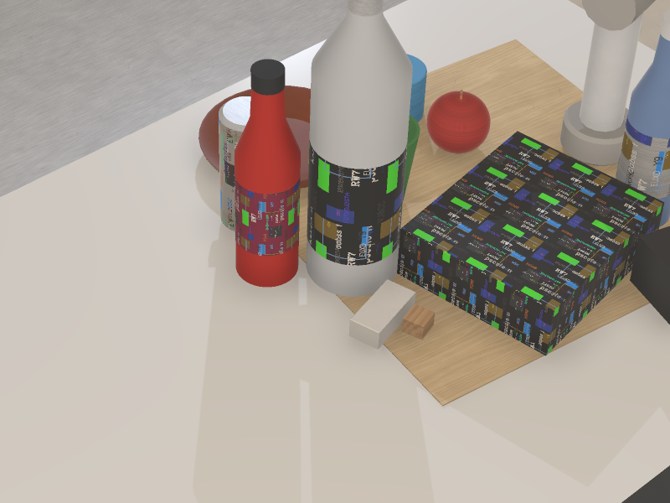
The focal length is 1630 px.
For this image, determine the depth of the point at <306, 453>. Report lengths in metres. 1.40 m.
Checking: how far is the bottle at <267, 184> from the box at <528, 241> in metres? 0.25 m.
Is the separation between the block at <418, 321> and the camera under 2 m? Yes.
How far off is the point at <651, 277> from whoever took this picture in metres? 1.53 m.
